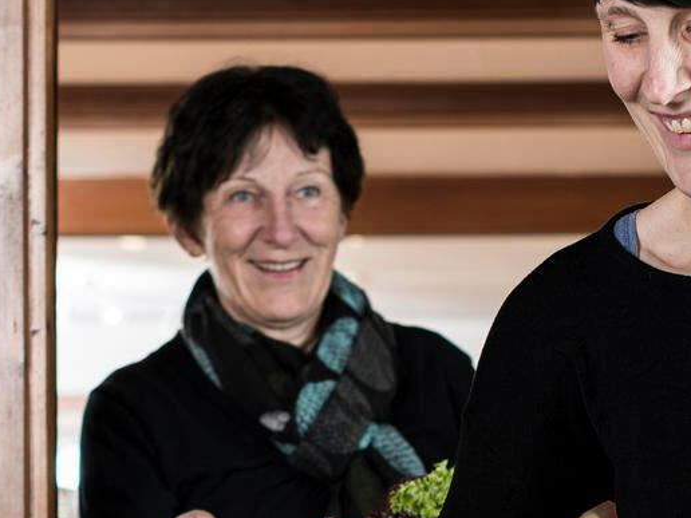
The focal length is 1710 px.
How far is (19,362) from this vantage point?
202 centimetres

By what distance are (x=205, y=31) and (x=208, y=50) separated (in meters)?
0.50

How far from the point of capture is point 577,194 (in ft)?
20.2

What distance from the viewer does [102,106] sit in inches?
209

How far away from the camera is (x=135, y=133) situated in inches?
216

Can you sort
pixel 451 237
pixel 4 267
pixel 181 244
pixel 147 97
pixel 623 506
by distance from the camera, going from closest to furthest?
pixel 623 506
pixel 4 267
pixel 181 244
pixel 147 97
pixel 451 237

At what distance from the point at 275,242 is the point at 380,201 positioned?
4.06 m

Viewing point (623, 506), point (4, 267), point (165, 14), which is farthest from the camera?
point (165, 14)

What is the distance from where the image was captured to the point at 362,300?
2295 mm

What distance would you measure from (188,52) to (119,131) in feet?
1.83

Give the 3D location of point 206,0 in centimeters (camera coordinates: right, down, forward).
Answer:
(-35, -65, 441)

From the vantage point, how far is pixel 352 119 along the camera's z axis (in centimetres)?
531

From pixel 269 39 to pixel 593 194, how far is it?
1814 millimetres

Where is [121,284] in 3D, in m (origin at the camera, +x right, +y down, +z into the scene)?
(-0.88, 0.10, 6.85)

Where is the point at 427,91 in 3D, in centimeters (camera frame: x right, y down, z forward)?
(25, -51, 524)

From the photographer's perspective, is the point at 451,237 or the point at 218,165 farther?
the point at 451,237

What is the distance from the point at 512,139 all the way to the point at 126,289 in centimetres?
183

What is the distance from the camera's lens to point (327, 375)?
86.8 inches

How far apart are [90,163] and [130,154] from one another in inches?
6.9

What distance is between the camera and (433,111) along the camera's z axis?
5268mm

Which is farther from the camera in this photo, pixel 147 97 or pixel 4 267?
pixel 147 97

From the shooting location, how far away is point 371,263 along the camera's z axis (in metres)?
7.32

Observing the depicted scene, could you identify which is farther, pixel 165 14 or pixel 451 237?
pixel 451 237
